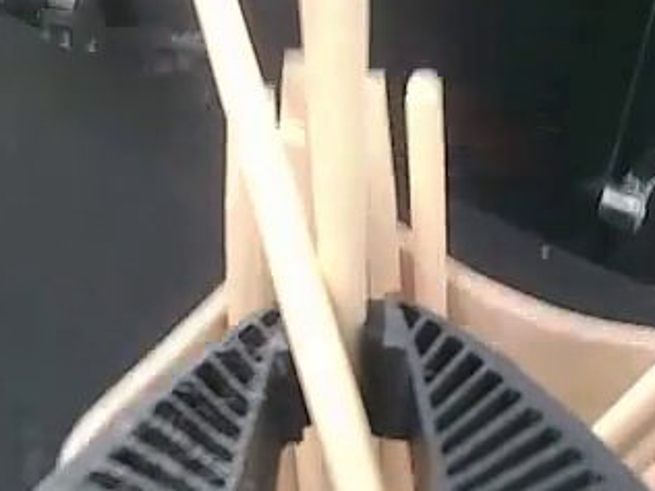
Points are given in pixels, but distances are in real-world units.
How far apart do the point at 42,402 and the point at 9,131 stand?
0.494ft

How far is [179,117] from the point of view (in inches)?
17.44

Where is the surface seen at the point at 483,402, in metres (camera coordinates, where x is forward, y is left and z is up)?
(0.107, -0.018, -0.018)

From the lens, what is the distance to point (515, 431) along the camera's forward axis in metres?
0.104

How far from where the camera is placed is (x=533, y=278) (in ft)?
1.243

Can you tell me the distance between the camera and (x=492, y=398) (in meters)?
0.107

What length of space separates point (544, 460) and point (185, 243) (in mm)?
298

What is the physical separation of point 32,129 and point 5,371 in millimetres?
136

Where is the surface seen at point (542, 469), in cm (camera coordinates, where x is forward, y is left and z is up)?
(9.7, -2.2, -2.3)

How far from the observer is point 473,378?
0.111 meters

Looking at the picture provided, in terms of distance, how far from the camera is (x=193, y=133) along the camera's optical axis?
43.5 centimetres

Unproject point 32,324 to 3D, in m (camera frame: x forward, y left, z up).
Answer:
(0.346, 0.103, -0.027)

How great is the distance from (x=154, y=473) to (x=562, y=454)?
4.2 centimetres

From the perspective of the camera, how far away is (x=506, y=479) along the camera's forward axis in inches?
3.77

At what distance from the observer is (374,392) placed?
0.416 ft

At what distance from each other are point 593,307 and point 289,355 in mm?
273

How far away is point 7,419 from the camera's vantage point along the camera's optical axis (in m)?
0.317
